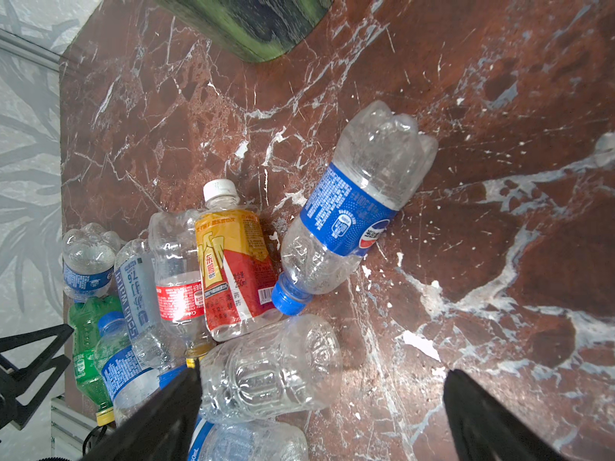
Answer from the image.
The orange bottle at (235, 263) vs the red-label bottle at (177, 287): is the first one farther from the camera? no
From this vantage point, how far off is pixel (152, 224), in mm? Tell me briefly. Looking through the camera, pixel (152, 224) is about 255 mm away.
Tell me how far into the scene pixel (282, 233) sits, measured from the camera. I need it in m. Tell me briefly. Measured from the camera, pixel (282, 233) is 0.255 m away.
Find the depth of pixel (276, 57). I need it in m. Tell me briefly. From the lens, pixel (276, 57) is about 0.266 m away.
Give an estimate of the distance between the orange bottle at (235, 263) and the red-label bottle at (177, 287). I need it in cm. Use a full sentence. A straight line from the orange bottle at (235, 263) to the red-label bottle at (177, 287) would be 7.8 cm long.
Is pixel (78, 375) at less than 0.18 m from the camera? no
